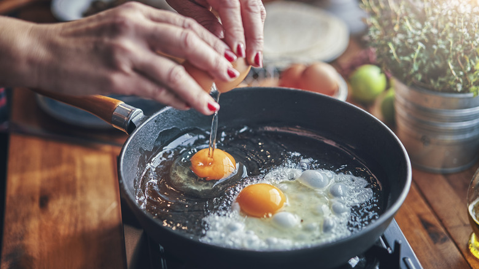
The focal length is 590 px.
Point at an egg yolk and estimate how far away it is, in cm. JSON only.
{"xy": [260, 200], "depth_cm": 49.3}
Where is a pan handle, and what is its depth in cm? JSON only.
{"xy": [103, 109], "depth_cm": 52.9}
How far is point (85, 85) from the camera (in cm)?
42.0
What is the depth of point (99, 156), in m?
0.696
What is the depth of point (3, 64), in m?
0.417
